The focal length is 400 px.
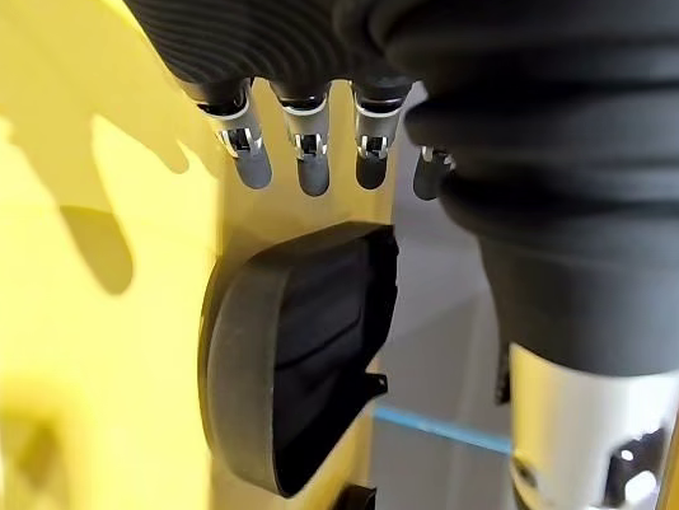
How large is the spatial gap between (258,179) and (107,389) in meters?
0.13

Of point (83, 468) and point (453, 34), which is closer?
point (453, 34)

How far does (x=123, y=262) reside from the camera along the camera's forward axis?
192mm

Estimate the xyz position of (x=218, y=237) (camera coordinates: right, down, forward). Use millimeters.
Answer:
(-79, -11, 256)

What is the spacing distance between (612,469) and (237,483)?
1.056 feet

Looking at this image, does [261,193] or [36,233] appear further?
[261,193]

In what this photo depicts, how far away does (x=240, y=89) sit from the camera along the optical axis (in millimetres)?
117

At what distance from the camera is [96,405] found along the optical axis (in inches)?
7.29

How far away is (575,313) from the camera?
0.06 metres

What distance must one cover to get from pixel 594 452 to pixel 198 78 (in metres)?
0.11

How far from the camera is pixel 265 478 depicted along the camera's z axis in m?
0.28

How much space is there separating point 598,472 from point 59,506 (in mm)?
213

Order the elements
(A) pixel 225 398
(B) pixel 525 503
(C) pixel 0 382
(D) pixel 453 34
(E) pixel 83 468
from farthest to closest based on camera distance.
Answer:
(A) pixel 225 398
(E) pixel 83 468
(C) pixel 0 382
(B) pixel 525 503
(D) pixel 453 34

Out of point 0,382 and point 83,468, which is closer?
point 0,382

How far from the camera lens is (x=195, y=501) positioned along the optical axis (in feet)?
0.89

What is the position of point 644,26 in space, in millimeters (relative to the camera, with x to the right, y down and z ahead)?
(30, -23, 41)

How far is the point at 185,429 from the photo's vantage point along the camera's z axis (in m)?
0.25

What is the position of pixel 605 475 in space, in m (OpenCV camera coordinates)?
(0.043, 0.036, 0.064)

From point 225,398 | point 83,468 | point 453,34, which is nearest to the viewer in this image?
point 453,34

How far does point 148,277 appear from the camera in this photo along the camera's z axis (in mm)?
208

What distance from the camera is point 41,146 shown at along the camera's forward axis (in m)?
0.15

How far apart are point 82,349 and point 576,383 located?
191 mm

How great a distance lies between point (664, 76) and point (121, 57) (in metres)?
0.20
